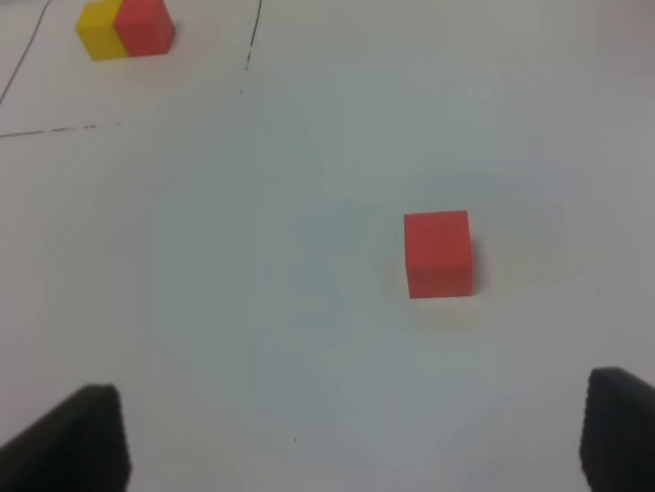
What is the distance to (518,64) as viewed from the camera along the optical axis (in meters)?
0.486

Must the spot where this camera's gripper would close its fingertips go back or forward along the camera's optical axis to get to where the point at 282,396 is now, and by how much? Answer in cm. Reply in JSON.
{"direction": "forward", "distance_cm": 21.7}

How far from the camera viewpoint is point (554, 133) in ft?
1.422

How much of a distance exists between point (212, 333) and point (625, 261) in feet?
0.807

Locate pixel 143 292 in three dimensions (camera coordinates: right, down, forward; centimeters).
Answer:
(-11.5, 2.7, 39.1)

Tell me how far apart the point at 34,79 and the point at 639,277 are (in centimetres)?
50.6

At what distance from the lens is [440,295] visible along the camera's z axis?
0.362 meters

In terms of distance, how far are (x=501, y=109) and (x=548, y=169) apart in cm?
6.8

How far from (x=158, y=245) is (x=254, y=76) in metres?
0.186

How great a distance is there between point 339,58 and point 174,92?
5.56 inches

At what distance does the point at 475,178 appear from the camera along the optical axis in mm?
418

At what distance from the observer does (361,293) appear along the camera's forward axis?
0.373 metres

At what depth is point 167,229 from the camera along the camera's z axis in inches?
16.65

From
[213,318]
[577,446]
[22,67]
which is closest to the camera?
[577,446]

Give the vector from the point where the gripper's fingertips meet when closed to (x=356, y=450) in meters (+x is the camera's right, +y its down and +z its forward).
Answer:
(0.011, 0.071, 0.194)

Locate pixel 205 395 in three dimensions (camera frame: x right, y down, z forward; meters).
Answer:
(-0.066, 0.080, 0.342)

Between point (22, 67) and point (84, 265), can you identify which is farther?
point (22, 67)

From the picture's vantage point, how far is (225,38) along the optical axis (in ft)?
1.842

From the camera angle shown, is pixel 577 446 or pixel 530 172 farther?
pixel 530 172

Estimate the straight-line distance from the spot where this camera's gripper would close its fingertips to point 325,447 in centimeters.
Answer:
20.9

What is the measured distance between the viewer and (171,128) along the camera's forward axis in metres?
0.490

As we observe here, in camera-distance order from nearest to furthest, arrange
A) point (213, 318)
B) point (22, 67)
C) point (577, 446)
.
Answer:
point (577, 446) < point (213, 318) < point (22, 67)

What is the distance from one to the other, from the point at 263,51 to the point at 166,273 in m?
0.241

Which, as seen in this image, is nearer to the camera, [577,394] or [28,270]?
[577,394]

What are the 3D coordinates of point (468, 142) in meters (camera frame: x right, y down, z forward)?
(0.102, -0.076, 0.440)

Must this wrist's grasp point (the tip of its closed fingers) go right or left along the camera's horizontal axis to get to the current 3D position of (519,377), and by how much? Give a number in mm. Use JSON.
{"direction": "right", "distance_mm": 98}

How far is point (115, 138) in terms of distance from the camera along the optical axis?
0.489 meters
